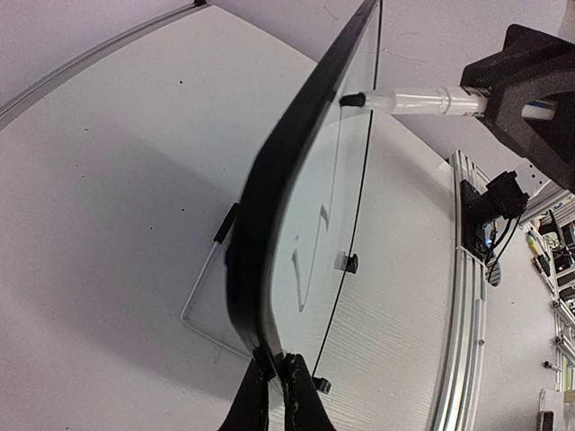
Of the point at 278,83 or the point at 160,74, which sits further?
the point at 278,83

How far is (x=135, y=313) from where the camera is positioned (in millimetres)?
262

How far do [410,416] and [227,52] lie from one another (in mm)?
663

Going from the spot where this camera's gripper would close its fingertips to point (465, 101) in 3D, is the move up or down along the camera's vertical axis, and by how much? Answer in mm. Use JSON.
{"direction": "up", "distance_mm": 86}

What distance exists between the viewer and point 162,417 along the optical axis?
22.3 cm

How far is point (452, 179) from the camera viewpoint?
0.637m

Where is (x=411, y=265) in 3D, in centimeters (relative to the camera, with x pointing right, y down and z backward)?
(20.7, 8.6, -44.4)

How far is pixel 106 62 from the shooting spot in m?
0.396

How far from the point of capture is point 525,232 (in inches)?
27.97

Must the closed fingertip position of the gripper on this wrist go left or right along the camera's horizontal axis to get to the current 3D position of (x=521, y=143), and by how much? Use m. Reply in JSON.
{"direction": "right", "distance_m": 0.091}

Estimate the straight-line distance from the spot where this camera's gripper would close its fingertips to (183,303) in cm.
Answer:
22.0

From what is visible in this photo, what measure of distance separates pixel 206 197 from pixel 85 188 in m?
0.144

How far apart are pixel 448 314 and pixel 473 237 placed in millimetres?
196

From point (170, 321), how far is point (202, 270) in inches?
2.55

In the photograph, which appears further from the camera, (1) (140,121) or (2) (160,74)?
(2) (160,74)

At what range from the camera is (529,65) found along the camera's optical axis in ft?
0.270

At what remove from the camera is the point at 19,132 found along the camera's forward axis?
28.5cm

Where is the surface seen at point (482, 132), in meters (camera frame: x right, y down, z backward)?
(0.491, -0.189, -0.616)

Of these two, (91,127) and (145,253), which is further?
(91,127)

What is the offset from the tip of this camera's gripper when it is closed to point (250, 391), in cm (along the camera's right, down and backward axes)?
(-0.8, -0.5, 2.4)

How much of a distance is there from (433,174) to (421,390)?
1.452 feet

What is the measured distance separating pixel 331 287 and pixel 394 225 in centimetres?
17.7

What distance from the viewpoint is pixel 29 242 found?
0.242 m

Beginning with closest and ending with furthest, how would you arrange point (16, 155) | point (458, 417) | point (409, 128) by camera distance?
1. point (16, 155)
2. point (458, 417)
3. point (409, 128)

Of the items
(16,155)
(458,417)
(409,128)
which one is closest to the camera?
(16,155)

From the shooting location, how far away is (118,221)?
0.974 ft

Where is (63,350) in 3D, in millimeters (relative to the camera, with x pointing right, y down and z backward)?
(-201, 130, -214)
